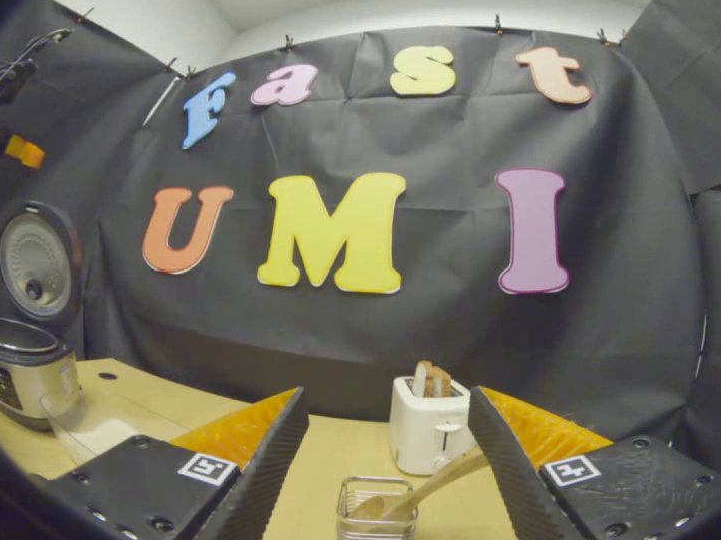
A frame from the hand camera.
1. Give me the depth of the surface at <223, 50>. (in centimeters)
That's 178.4 cm.
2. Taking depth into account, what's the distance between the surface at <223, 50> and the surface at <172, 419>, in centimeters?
I'd say 262.0 cm.
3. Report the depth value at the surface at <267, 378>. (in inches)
Estimated at 29.2 in.
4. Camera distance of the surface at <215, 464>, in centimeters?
The surface at <215, 464> sits about 7.0 cm away.
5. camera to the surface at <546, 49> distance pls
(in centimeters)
Roughly 71.1 cm.
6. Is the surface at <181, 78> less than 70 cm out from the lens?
no
